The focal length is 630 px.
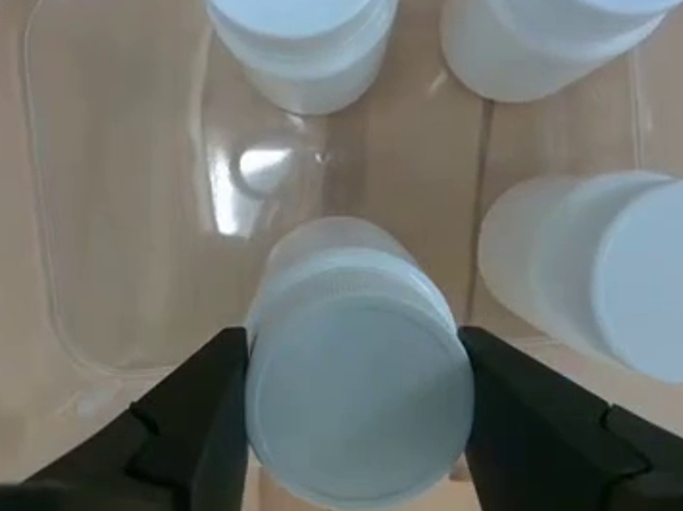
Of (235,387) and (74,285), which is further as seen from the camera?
(74,285)

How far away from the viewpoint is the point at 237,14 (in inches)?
4.19

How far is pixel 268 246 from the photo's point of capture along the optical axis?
18.5 centimetres

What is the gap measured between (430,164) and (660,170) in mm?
66

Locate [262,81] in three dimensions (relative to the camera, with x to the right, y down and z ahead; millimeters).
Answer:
(-19, -42, 149)

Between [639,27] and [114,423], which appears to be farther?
[639,27]

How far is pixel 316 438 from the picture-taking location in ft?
0.316

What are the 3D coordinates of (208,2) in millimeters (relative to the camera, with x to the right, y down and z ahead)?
(-24, -45, 110)

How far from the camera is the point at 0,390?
0.615ft

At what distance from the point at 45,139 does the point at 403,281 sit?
0.130 metres

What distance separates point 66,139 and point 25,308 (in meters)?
0.053

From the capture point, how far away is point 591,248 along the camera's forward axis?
0.113 m

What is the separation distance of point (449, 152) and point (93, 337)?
12.0cm

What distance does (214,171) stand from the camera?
183 millimetres

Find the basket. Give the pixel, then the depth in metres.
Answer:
(251,173), 0.184 metres

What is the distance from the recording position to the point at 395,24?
0.181 meters

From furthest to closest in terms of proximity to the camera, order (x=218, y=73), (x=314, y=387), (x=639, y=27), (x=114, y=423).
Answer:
1. (x=218, y=73)
2. (x=639, y=27)
3. (x=314, y=387)
4. (x=114, y=423)

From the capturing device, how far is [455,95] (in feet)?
0.599
